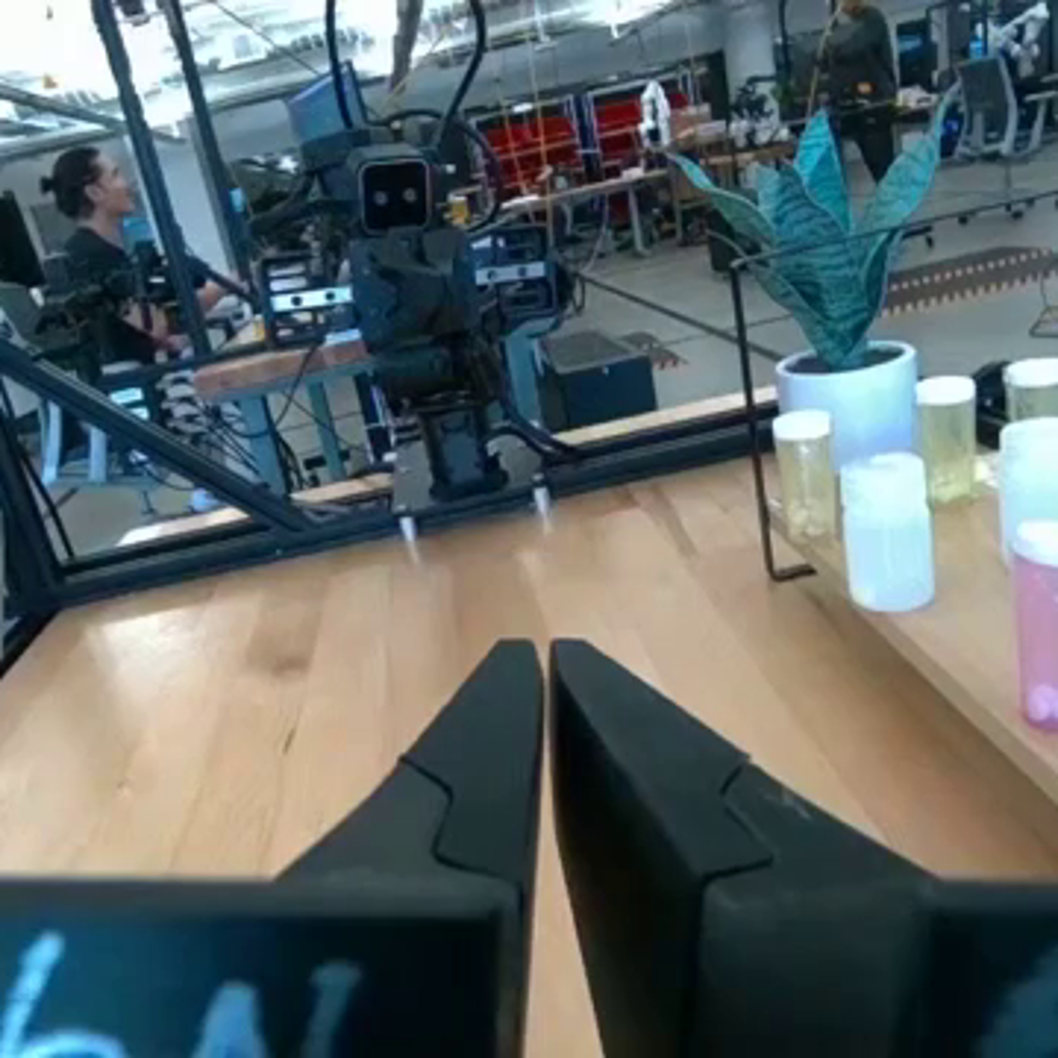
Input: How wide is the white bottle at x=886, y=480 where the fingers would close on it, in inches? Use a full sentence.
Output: To fit around the white bottle at x=886, y=480, the fingers should spread 1.3 in.
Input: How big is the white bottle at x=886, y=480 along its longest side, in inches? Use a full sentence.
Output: The longest measurement of the white bottle at x=886, y=480 is around 2.5 in.
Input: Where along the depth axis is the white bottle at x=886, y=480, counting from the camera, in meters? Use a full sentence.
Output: The white bottle at x=886, y=480 sits 0.386 m from the camera.
